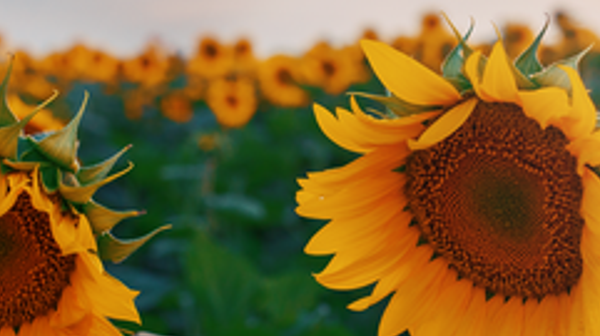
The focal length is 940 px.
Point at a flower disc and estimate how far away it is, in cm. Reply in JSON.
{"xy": [501, 202], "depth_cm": 54.9}
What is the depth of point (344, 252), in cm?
57.0
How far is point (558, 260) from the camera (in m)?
0.543
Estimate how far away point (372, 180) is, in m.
0.570
